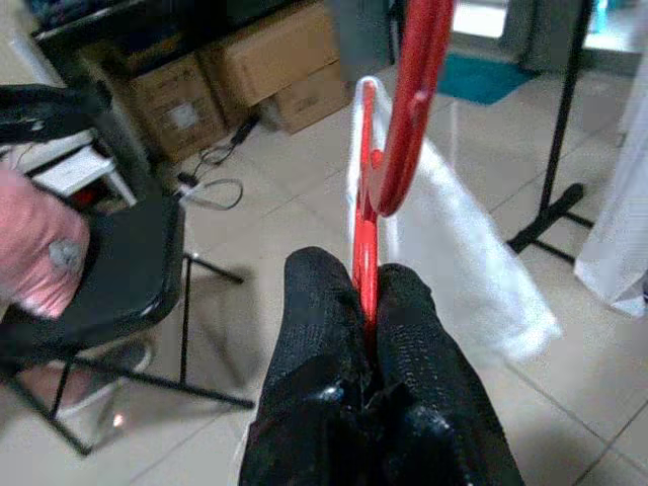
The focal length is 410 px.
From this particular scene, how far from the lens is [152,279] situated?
0.78 meters

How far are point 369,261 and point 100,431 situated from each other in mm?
1191

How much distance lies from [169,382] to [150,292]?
25.9 cm

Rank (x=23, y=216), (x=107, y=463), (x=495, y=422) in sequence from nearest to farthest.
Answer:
(x=495, y=422) < (x=23, y=216) < (x=107, y=463)

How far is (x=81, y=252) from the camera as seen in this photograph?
850 millimetres

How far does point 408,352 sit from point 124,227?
0.96 metres

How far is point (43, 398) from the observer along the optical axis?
952 mm

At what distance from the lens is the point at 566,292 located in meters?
0.96

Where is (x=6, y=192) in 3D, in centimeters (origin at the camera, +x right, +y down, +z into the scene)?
(-56.4, -7.8, 72.2)

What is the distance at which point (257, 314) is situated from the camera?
1.13 metres

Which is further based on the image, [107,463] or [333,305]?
[107,463]

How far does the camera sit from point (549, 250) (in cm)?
105.5

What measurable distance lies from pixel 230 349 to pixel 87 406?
1.333 feet

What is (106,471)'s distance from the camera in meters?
0.94

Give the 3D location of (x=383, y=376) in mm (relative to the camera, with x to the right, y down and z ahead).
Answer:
(10, 22, 66)

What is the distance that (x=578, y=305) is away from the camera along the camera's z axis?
935 mm

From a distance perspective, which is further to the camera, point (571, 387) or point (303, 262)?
point (571, 387)

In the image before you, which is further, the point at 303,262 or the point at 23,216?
the point at 23,216

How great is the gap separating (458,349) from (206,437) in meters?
1.00

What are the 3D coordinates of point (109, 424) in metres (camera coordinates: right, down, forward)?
(-0.538, 0.473, 1.021)

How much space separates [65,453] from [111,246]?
1.839ft

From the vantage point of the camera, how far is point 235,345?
107.6 cm

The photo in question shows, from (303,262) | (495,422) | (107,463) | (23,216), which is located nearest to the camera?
(495,422)
